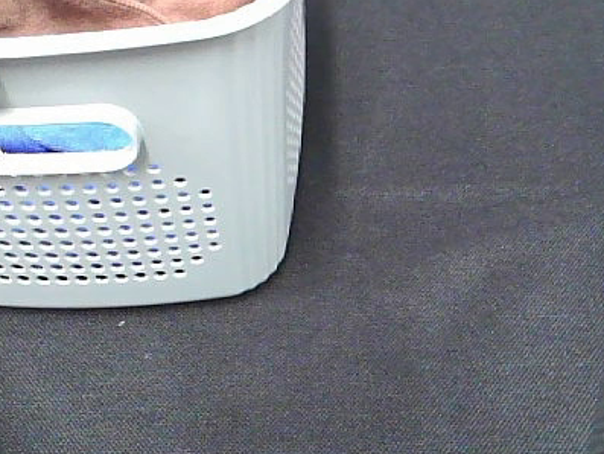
The depth of the grey basket seen at (x=117, y=217) is 355 mm.
The depth of the spot at pixel (x=15, y=131) is 415 mm.
The depth of the blue cloth seen at (x=41, y=139) is 414 mm.
The depth of the spot at pixel (x=344, y=396) is 390 mm.
The depth of the spot at pixel (x=32, y=428) is 382 mm.
The depth of the spot at pixel (x=291, y=232) is 461 mm.
Of the spot at pixel (x=22, y=60) and the spot at pixel (x=414, y=434), the one farther from the camera is the spot at pixel (x=414, y=434).
Measured from the camera, the spot at pixel (x=422, y=63) is 565 mm away.
